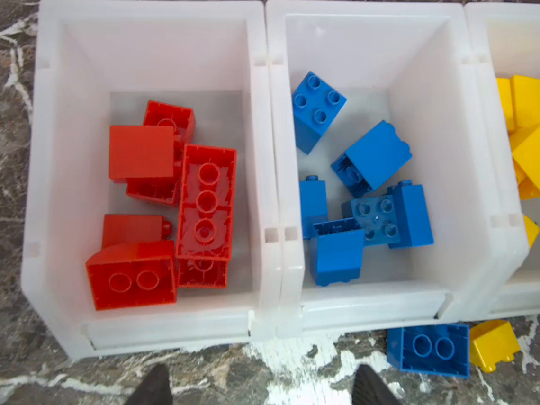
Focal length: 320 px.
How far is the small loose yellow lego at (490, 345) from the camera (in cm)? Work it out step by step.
Actual size ≈ 3.5 cm
Opposite edges: (470, 354), (515, 335)
Size in pixels = √((515 - 470)² + (354 - 335)²) = 49 px
Distance = focal length × actual size / size in pixels = 320 × 3.5 / 49 = 22.9 cm
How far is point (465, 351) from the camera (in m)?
0.213
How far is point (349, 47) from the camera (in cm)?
20.5
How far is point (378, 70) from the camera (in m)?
0.234
